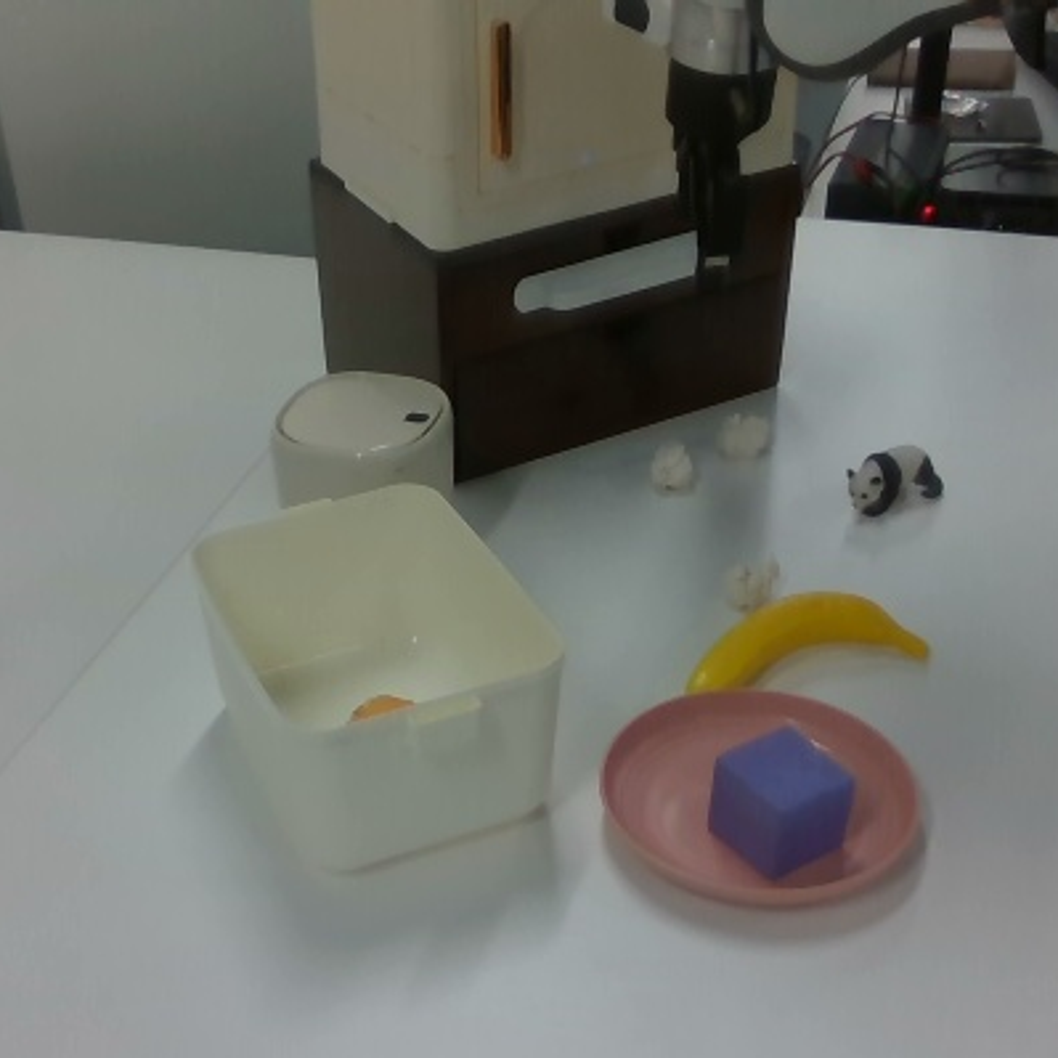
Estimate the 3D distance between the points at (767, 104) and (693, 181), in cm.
7.3
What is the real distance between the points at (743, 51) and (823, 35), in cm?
14.1
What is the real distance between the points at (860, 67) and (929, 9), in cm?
5.4
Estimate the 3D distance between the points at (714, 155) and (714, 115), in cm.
3.1
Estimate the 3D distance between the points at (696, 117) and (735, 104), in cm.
2.8
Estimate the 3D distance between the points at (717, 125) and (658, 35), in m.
0.073
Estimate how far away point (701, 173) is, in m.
1.166
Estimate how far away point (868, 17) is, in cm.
92.5
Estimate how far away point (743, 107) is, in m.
1.114
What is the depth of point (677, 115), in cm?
113.6
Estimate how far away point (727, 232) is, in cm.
117.3
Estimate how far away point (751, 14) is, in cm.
96.9
